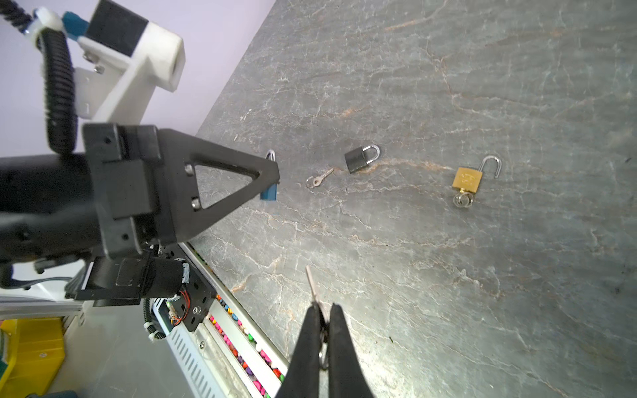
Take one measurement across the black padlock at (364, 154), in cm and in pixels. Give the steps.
True size ≈ 5.3 cm
Endpoints: (346, 164), (379, 148)
Size in the image = √((379 - 346)² + (164 - 148)²) = 37 px
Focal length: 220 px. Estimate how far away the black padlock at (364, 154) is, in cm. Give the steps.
Distance = focal length × true size / size in the image = 220 × 5.3 / 37 = 31.5 cm
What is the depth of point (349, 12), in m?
0.472
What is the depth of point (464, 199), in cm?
25.4
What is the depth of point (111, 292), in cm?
30.0
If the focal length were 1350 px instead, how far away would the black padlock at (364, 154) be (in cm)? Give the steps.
Distance = focal length × true size / size in the image = 1350 × 5.3 / 37 = 193.4 cm
